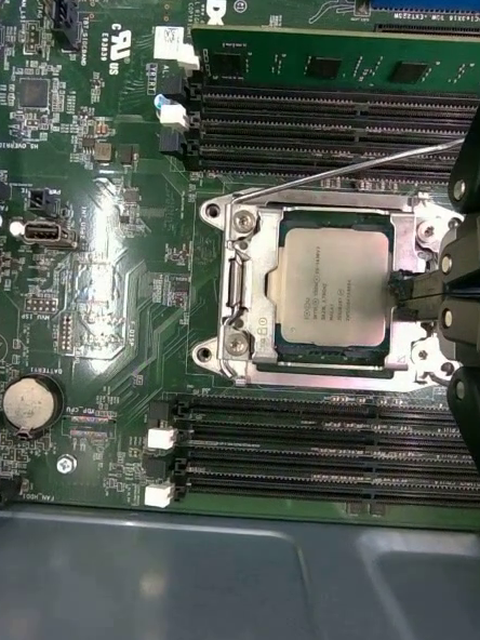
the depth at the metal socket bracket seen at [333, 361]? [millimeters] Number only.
164
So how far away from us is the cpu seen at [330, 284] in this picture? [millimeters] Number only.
159
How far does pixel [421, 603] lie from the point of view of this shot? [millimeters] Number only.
127
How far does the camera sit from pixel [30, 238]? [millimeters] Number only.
158
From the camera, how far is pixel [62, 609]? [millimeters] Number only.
113
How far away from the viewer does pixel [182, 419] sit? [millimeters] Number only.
160
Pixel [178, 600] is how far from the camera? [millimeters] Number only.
119
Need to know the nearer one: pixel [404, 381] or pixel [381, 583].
pixel [381, 583]
